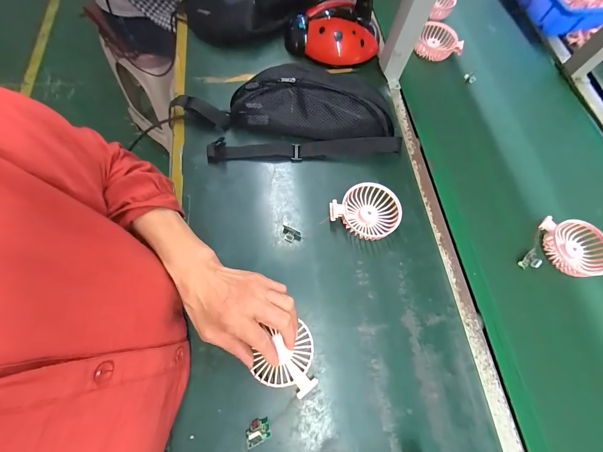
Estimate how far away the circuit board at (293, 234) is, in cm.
41.5
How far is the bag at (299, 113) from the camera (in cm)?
47.0
